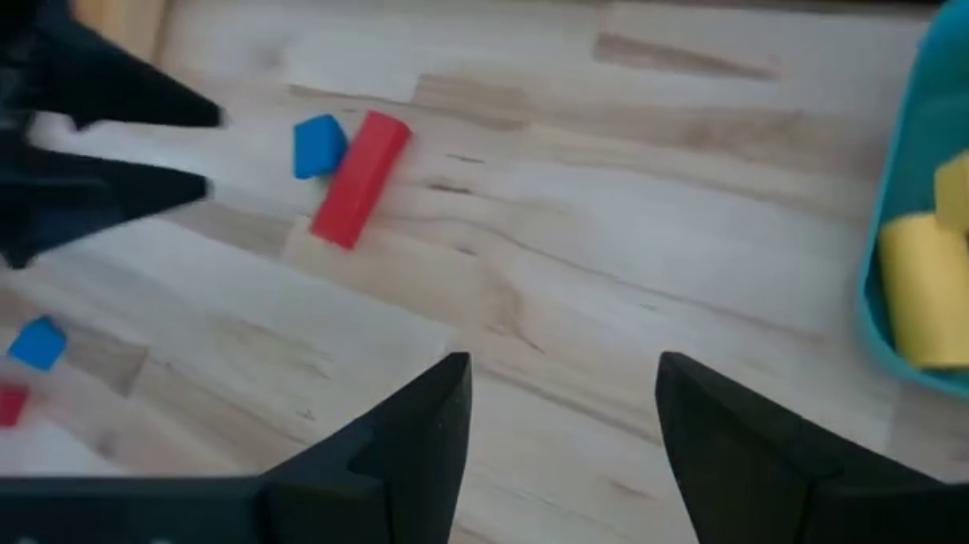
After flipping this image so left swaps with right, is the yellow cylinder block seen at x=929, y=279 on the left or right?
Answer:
Left.
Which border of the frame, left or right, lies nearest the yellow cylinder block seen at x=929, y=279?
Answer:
Right.
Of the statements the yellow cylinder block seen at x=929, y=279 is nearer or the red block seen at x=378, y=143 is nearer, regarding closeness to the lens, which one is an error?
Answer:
The red block is nearer.
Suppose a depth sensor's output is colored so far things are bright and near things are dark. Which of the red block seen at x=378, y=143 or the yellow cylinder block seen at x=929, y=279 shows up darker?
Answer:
The yellow cylinder block.
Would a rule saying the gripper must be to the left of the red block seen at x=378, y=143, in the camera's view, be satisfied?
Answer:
No.
